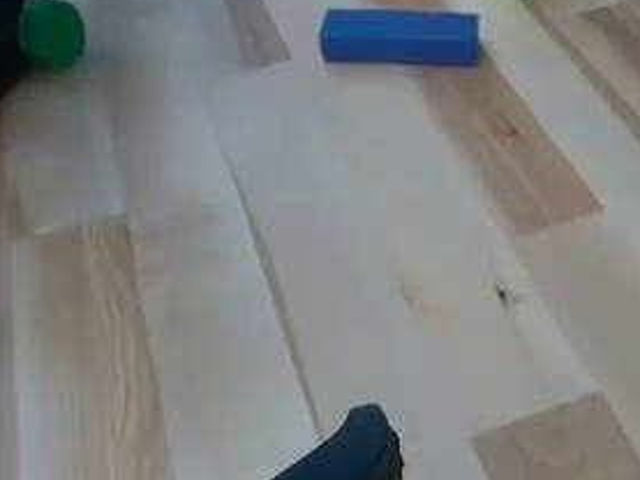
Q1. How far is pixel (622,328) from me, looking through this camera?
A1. 9.6 inches.

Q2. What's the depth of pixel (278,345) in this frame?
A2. 10.3 inches.

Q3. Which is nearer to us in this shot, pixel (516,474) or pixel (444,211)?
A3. Pixel (516,474).

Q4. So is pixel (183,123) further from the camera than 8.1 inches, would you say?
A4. Yes.

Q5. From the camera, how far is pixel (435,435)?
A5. 8.9 inches.

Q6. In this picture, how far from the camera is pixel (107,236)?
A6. 12.2 inches.

